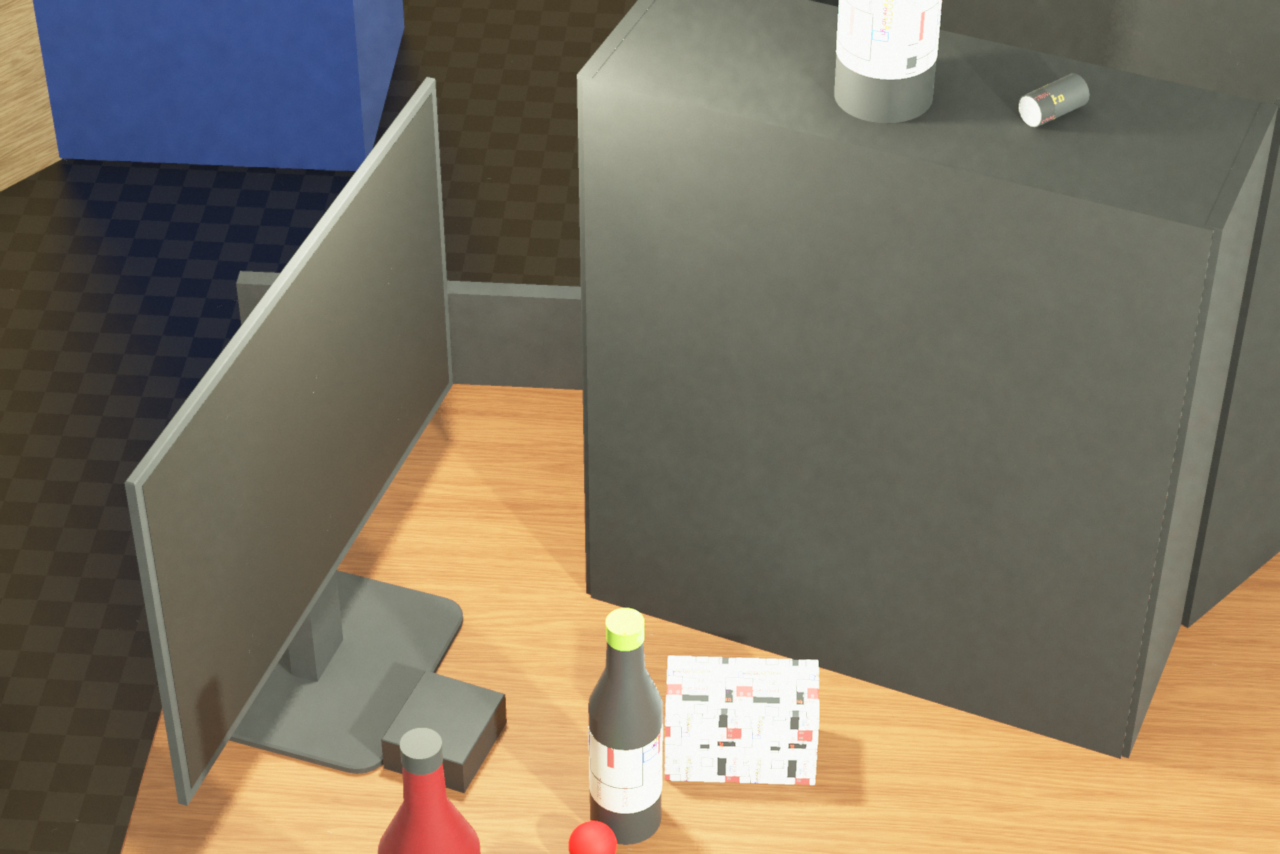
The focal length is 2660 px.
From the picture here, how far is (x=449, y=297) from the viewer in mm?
2600

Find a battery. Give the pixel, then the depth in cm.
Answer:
[1053, 100], 201.1 cm

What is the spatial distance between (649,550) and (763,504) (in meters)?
0.141

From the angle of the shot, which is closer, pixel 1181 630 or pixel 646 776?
pixel 646 776

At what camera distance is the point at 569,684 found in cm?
235.6

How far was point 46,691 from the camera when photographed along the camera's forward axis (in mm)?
3517

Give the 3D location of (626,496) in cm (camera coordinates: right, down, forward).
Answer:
(-1.2, 6.1, 233.8)

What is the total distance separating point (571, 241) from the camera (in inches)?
168.19

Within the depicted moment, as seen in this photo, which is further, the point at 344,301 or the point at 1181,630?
the point at 1181,630

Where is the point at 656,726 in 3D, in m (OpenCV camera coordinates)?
(0.013, 0.241, 2.143)

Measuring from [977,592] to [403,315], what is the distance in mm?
550

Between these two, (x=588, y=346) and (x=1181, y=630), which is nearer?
(x=588, y=346)

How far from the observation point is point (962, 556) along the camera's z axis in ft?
7.280

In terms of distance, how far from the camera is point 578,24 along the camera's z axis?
15.632 feet

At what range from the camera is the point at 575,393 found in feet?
8.728

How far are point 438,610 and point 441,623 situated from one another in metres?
0.017

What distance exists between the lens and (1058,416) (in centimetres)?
208.6

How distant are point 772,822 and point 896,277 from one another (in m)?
0.486
